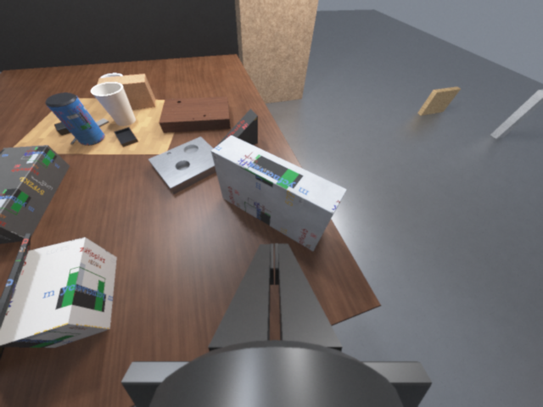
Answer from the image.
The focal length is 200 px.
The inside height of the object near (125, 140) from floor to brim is 8 millimetres.
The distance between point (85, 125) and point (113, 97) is 108 millimetres.
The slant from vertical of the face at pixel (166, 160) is 90°.
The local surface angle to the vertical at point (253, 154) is 90°.
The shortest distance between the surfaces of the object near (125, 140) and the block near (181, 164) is 122 millimetres.
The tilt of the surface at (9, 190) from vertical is 89°.
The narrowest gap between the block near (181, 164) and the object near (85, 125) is 198 millimetres.
